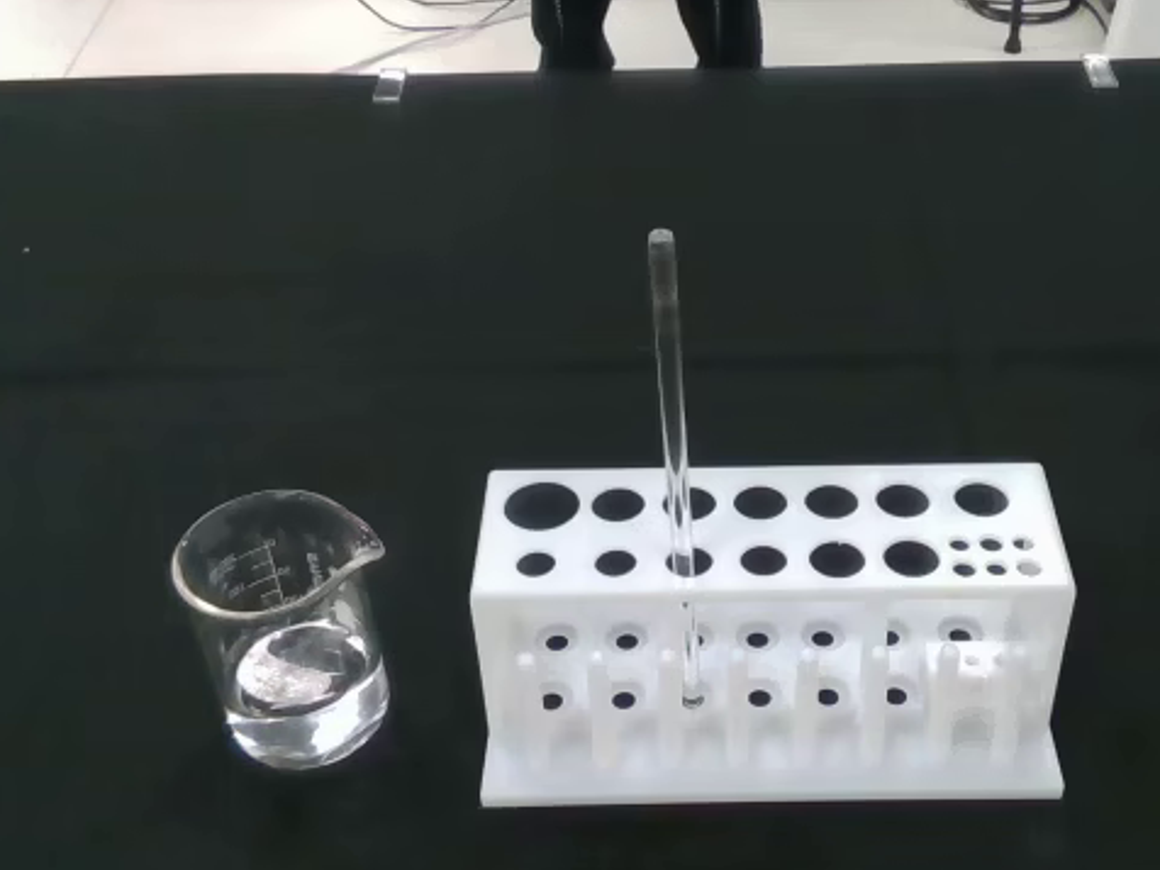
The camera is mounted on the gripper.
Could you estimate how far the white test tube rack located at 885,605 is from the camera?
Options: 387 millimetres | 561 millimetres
561 millimetres
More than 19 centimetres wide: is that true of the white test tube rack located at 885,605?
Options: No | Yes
No
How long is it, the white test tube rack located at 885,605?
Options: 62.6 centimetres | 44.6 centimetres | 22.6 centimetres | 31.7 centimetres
22.6 centimetres
